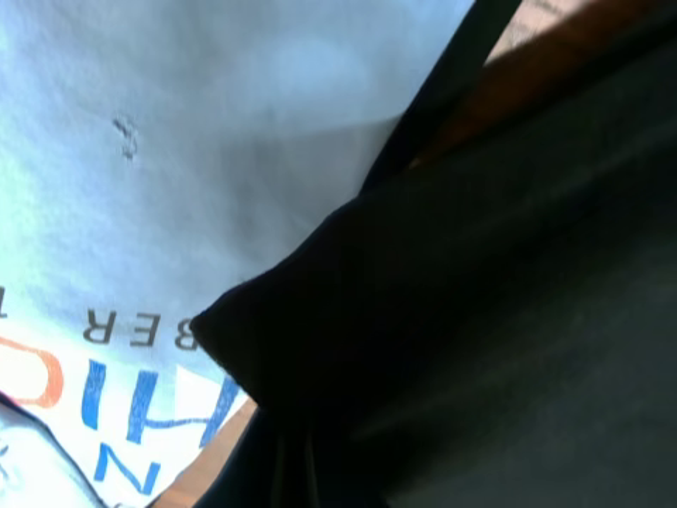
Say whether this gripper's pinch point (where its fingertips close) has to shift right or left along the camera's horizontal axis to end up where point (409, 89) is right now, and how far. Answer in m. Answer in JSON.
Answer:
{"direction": "right", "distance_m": 0.030}

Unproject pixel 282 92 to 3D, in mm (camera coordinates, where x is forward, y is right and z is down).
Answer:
(135, -17, -48)

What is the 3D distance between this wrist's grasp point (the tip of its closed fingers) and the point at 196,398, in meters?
0.115

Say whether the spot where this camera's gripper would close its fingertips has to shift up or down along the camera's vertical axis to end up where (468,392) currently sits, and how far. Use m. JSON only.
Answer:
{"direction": "down", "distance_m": 0.027}

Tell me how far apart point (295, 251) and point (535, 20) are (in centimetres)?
10.2

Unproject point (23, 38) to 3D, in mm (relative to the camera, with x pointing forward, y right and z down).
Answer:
(121, -89, -61)

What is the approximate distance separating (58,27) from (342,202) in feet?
0.323

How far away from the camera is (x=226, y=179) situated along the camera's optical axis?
0.485 feet

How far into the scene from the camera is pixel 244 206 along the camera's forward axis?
0.504 feet

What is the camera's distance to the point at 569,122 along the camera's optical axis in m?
0.146

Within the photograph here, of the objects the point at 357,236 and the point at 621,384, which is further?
the point at 621,384

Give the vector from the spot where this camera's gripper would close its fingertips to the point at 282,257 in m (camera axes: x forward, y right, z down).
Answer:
(0.073, -0.011, -0.033)

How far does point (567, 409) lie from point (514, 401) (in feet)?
0.082

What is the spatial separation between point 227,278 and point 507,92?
4.43 inches

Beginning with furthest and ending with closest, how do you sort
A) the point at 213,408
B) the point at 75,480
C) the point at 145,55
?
the point at 75,480 → the point at 213,408 → the point at 145,55

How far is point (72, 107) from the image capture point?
0.426ft

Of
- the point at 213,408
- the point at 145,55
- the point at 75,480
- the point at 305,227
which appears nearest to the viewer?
the point at 145,55

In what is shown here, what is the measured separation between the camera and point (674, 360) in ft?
0.638

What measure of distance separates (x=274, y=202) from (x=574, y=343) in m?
0.133

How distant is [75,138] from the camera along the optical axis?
0.134m

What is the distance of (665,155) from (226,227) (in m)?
0.142

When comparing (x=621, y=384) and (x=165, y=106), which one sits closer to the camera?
(x=165, y=106)

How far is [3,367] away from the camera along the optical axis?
0.589 feet

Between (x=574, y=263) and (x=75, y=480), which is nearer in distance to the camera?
(x=574, y=263)

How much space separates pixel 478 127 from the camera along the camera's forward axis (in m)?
0.151

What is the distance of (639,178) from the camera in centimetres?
15.5

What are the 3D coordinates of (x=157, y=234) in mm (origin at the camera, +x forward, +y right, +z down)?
(154, -63, -7)
